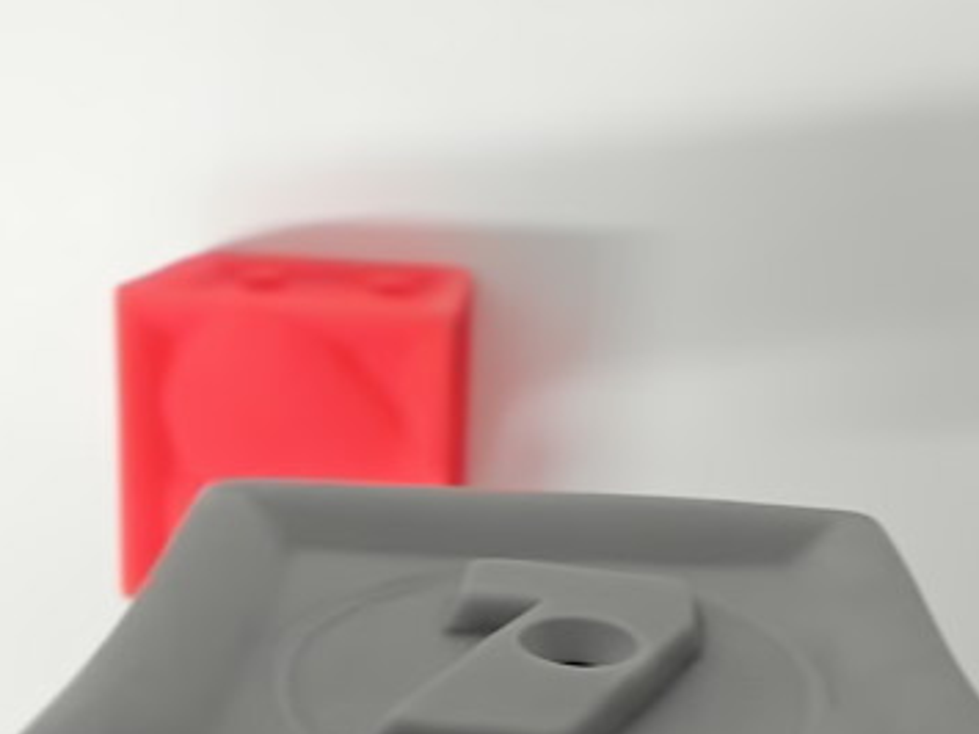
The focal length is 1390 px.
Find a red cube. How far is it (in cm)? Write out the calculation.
Position in the image: (263, 365)
Edge pixels: (122, 423), (461, 415)
Size in the image = sqrt((461 - 122)**2 + (423 - 415)**2) = 339 px
Actual size ~ 5.5 cm
Depth = focal length * actual size / size in the image = 1390 * 5.5 / 339 = 22.6 cm
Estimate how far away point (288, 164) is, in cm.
26.9
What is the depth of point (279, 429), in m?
0.231
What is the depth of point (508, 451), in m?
0.284
